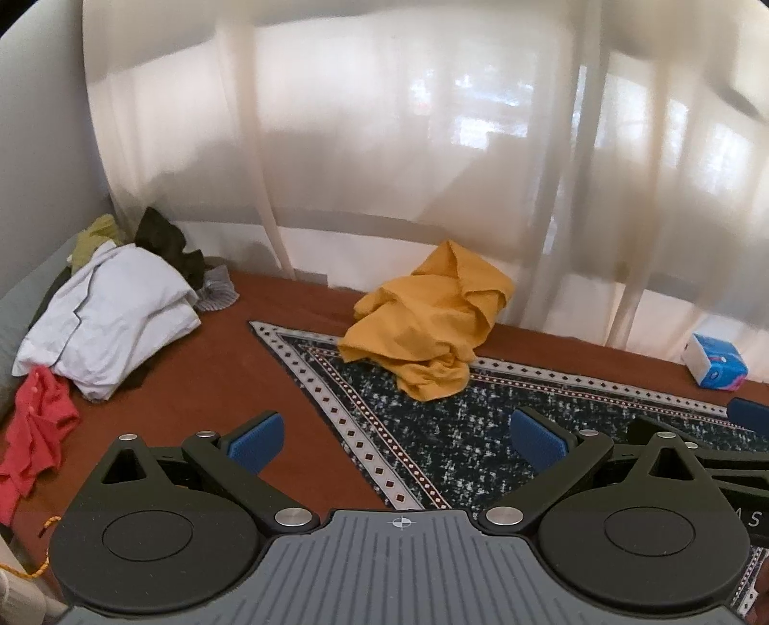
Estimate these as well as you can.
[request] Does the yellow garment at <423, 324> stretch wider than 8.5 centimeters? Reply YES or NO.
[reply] YES
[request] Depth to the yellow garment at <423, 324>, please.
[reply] Looks like 47.6 centimeters.
